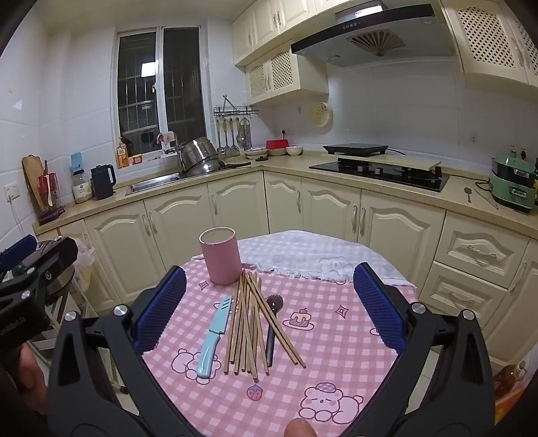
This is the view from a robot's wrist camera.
Looking at the pink cup, how wide is it?
Around 7.6 centimeters.

Which sits further from the lens, the pink checked cloth or the light blue sheathed knife?
The light blue sheathed knife.

